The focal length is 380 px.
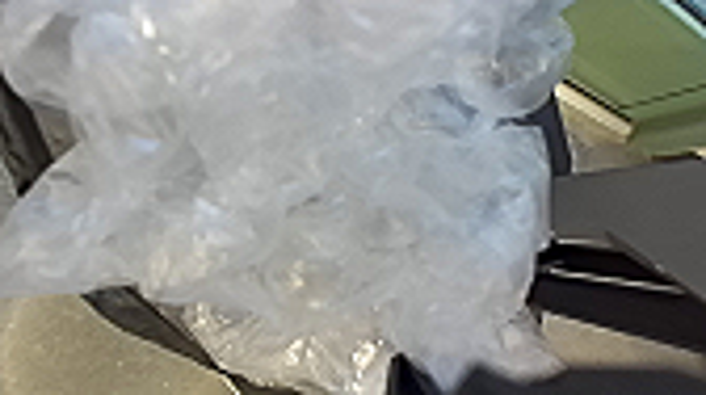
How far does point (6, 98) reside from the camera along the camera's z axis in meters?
0.156

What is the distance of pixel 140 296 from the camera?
0.154 meters

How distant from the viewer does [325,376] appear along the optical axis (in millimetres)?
163

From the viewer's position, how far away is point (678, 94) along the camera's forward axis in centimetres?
98.9

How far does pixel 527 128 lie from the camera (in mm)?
150

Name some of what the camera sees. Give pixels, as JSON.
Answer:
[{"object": "trash bag", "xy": [317, 199]}]

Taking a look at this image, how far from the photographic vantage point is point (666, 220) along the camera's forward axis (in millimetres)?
140

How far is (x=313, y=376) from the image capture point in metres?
0.165

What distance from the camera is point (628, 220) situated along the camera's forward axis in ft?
0.499
